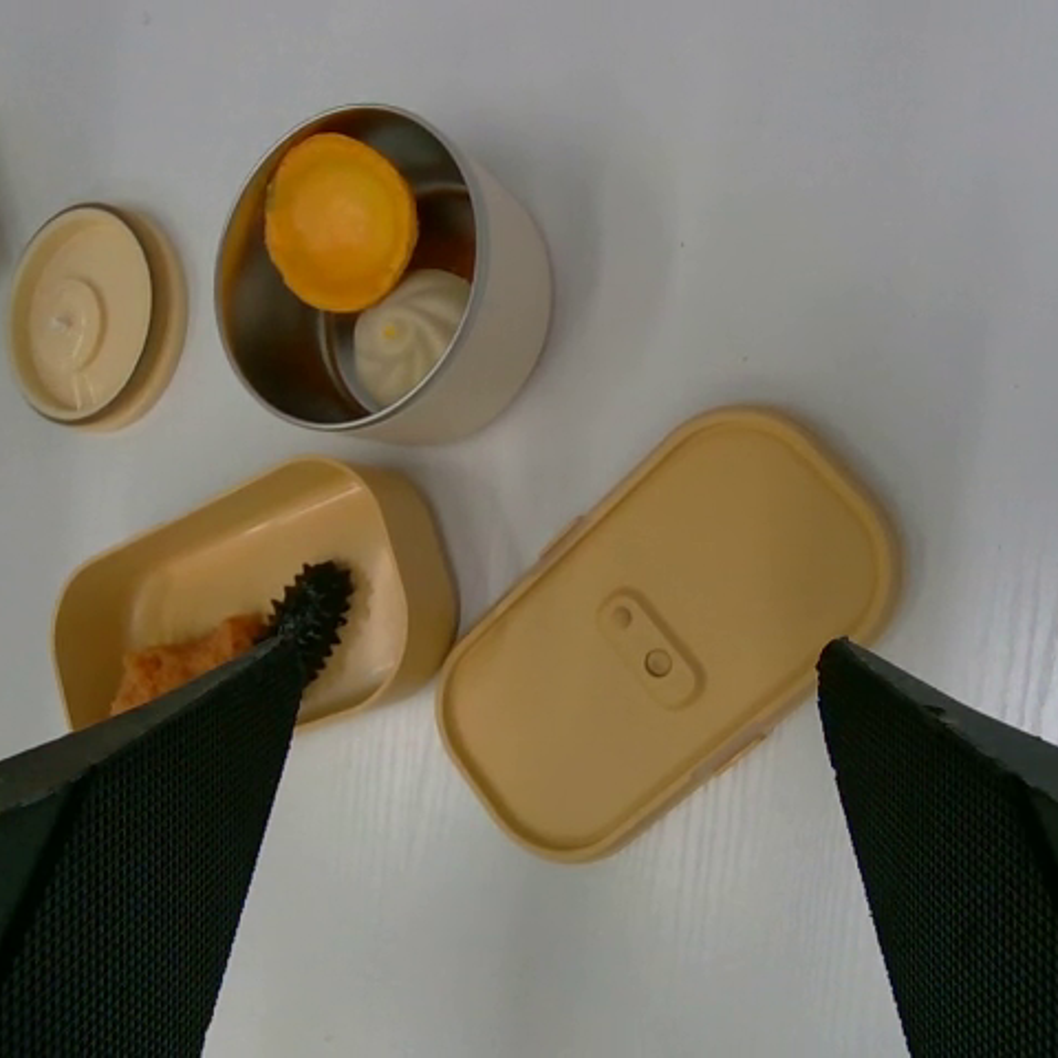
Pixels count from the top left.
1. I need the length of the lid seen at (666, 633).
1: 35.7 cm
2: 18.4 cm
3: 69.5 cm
2
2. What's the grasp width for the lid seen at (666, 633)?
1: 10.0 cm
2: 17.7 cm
1
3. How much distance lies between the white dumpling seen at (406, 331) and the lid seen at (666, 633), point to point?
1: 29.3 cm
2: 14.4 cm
2
